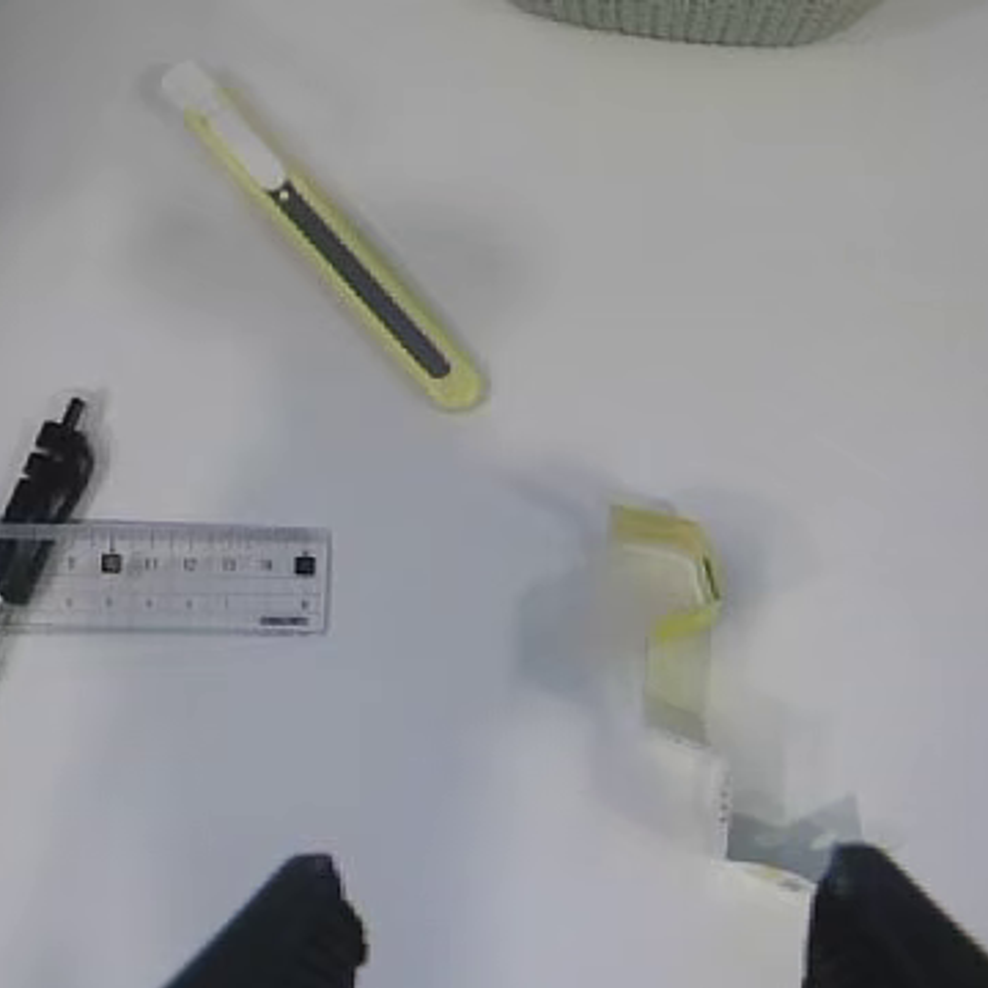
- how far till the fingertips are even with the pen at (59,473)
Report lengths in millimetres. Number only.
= 248
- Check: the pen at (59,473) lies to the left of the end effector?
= Yep.
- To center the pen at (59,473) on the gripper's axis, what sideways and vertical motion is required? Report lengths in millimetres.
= 133 left, 44 down
